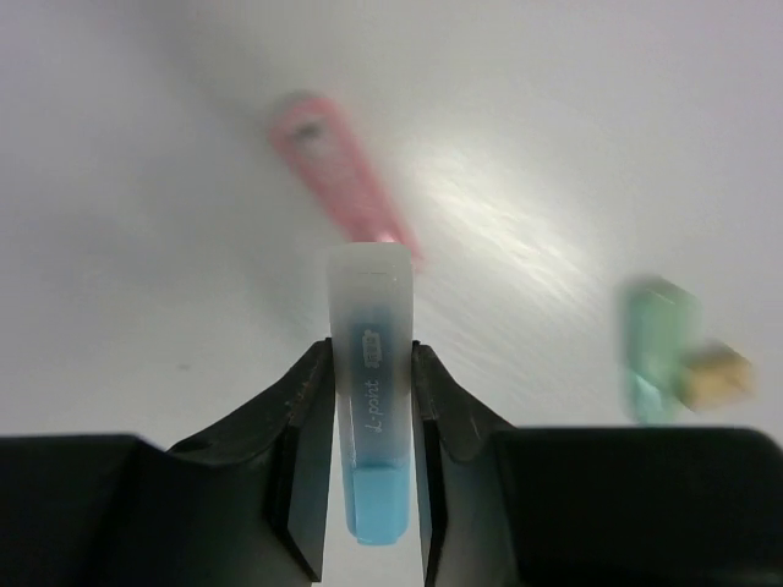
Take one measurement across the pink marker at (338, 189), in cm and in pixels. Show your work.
Real span ≈ 2.4 cm
Edges: (321, 201), (370, 168)
Apparent span = √((370 − 321)² + (201 − 168)²) = 59 px
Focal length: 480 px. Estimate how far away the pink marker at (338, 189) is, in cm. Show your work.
Depth = focal length × real span / apparent span = 480 × 2.4 / 59 = 19.5 cm
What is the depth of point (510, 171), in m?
0.209
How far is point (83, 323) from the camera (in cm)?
21.8
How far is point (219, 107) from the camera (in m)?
0.190
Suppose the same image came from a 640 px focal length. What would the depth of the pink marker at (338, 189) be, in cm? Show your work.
Depth = focal length × real span / apparent span = 640 × 2.4 / 59 = 26.0 cm
